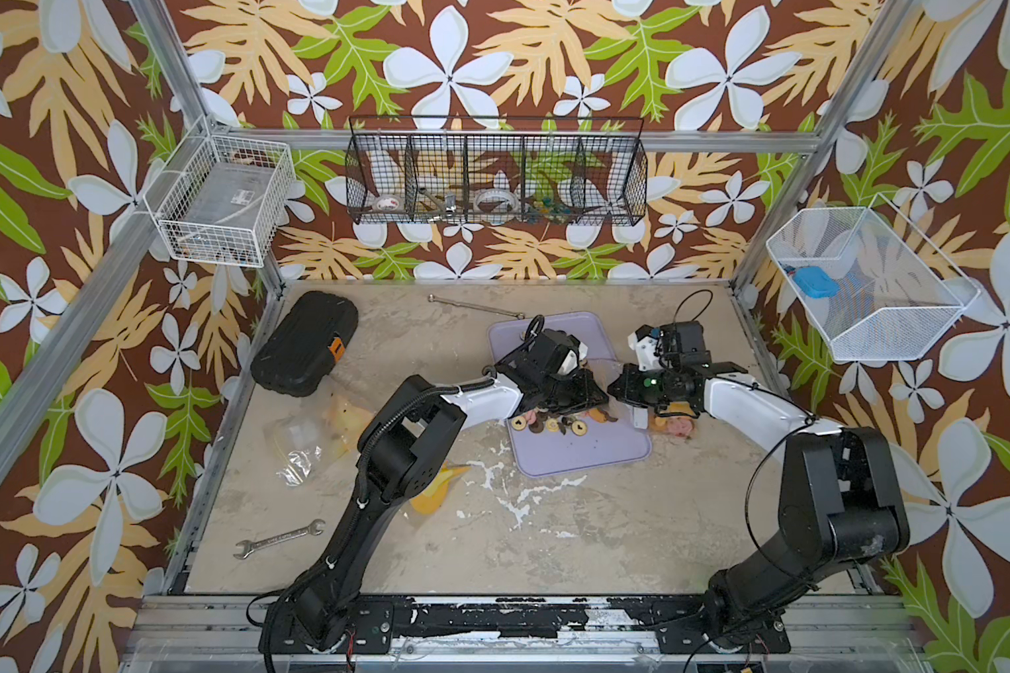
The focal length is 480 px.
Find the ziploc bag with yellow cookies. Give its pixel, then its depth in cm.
(296, 445), 95.3 cm
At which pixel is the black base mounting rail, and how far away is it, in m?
(680, 624), 0.755 m
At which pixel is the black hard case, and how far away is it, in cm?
(310, 338), 103.8 cm
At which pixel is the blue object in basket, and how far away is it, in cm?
(813, 281), 86.5 cm
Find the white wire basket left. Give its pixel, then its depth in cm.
(220, 200), 87.0 cm
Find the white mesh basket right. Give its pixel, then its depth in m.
(897, 295), 0.786 m
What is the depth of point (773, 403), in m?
0.573
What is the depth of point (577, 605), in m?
0.783
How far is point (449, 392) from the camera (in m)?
0.622
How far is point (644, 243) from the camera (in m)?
1.186
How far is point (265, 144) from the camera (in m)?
0.926
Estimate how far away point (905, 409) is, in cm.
76.8
